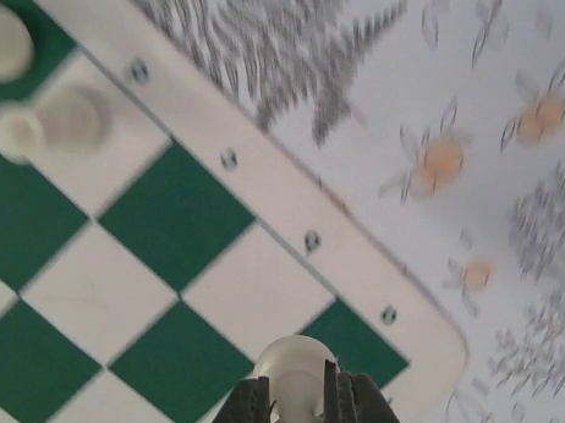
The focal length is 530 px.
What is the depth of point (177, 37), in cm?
15.7
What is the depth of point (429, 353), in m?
0.18
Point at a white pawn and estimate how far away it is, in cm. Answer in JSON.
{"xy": [56, 126], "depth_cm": 15.7}
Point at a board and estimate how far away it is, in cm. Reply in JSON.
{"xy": [31, 313], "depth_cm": 17.3}
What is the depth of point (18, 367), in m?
0.18
